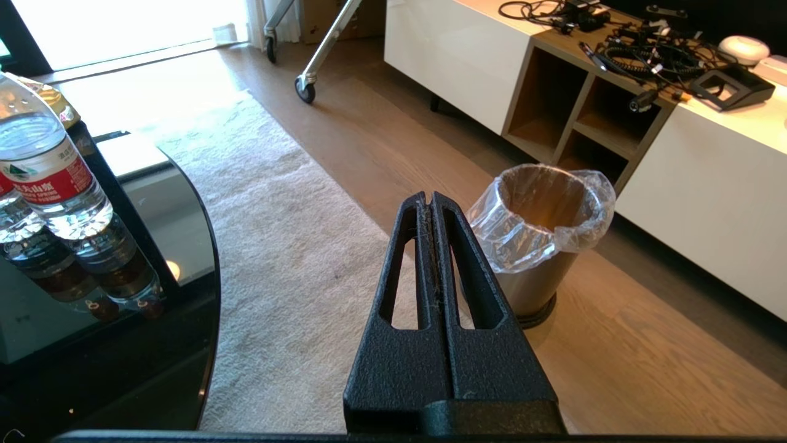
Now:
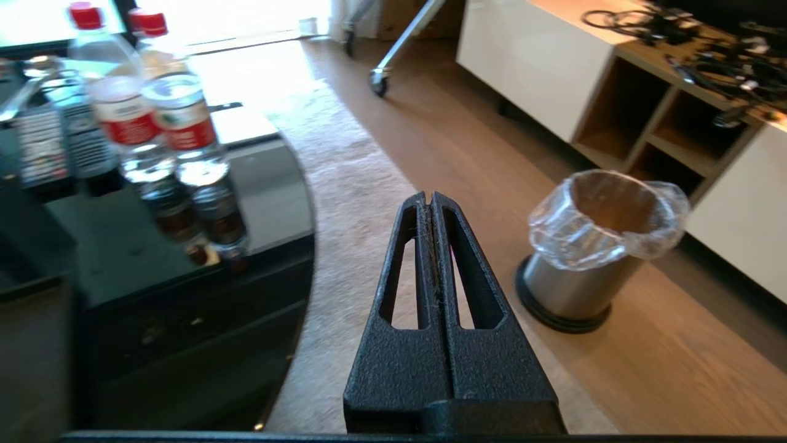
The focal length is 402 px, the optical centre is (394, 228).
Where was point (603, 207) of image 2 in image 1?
[536, 200]
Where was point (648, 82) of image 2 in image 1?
[567, 69]
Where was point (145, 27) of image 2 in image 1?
out of view
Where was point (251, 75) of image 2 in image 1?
[166, 92]
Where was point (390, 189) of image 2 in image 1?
[326, 201]
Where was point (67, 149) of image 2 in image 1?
out of view
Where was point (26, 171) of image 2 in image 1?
out of view
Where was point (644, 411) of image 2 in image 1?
[595, 398]
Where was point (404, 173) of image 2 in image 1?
[339, 183]
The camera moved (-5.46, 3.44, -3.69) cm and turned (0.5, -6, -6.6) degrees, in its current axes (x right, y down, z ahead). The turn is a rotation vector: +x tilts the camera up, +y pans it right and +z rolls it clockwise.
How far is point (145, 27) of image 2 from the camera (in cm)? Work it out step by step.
In image 1: out of view, so can't triangulate
Estimated depth ≈ 40.5 cm
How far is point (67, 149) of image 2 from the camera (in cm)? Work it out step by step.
In image 1: out of view, so can't triangulate
Estimated depth ≈ 55.1 cm
